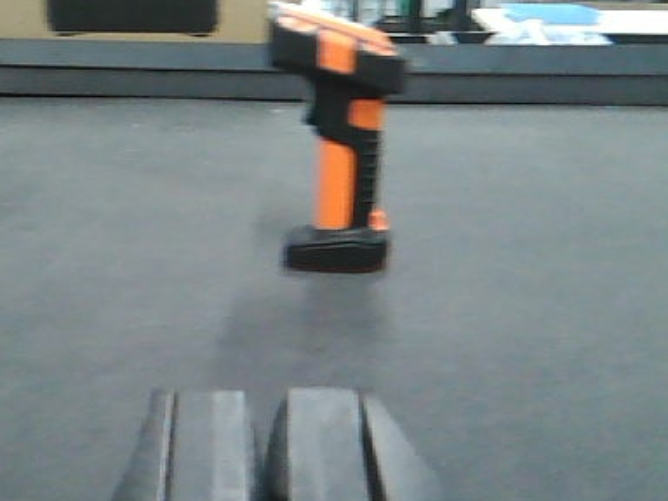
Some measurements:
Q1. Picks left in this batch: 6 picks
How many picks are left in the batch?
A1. There are 6 picks left in the batch.

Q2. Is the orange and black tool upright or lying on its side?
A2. Upright, base down

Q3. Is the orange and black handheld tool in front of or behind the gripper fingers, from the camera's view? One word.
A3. Behind

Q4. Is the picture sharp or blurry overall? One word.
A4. Blurry

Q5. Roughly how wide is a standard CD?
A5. A standard CD is about 12 cm across.

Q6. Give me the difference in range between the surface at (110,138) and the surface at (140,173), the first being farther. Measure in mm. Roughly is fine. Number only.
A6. 143

